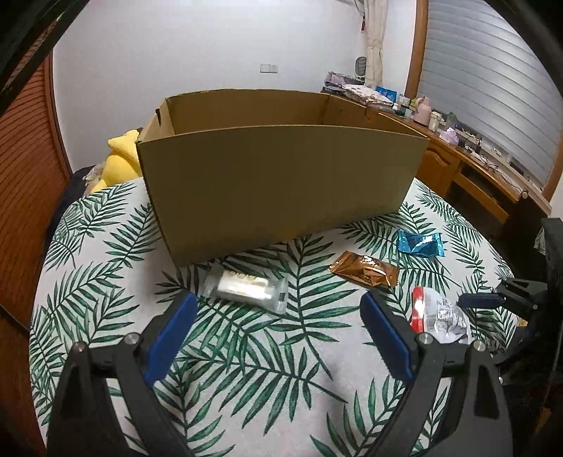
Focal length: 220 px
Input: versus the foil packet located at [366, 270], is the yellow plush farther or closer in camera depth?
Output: farther
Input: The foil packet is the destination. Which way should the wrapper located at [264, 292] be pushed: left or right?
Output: right
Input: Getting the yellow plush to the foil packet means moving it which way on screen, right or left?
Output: right
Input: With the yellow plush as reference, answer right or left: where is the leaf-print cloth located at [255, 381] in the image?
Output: right
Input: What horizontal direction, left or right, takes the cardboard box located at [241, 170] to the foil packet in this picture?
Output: right
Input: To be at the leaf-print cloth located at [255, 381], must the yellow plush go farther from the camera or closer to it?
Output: closer
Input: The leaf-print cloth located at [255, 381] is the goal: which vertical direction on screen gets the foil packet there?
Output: down
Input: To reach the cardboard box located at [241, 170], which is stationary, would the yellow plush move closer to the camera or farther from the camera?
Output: closer
